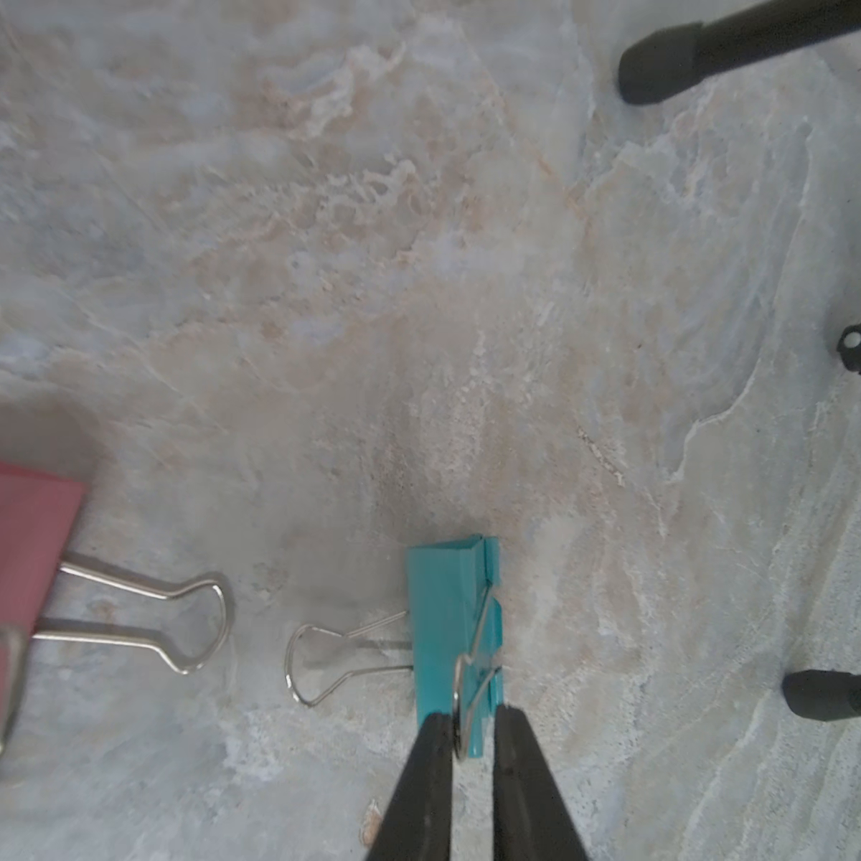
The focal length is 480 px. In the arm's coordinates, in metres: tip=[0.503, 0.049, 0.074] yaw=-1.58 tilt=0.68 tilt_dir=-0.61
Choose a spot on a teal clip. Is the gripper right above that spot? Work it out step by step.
Teal clip: pixel (452, 618)
Going straight down, the gripper lands at: (414, 666)
Error right in the picture ≈ 0.008 m
Error up in the picture ≈ 0.013 m
Picture right, in the arm's axes = (cos(yaw), sin(yaw)) = (cos(-1.58), sin(-1.58)) = (-0.009, -1.000)
Picture up, in the arm's axes = (-sin(yaw), cos(yaw)) = (1.000, -0.009)
Move = error right × picture right + error up × picture up = 0.008 × (-0.009, -1.000) + 0.013 × (1.000, -0.009) = (0.013, -0.008) m
Goal = tip + move = (0.503, 0.049) + (0.013, -0.008) = (0.516, 0.041) m
Length of the move = √(0.013² + (-0.008)²) = 0.015 m
Lined up (within 0.02 m)? 0.015 < 0.02, so yes
